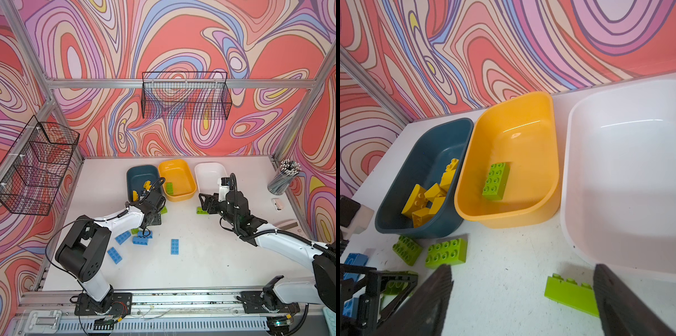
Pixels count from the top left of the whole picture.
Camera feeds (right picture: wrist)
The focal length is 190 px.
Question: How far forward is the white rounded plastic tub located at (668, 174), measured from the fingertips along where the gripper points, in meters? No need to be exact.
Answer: Around 0.16 m.

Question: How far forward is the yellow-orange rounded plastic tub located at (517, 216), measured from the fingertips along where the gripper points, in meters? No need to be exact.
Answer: Around 0.12 m.

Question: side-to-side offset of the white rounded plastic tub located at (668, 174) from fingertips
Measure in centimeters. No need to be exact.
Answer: Right 20 cm.

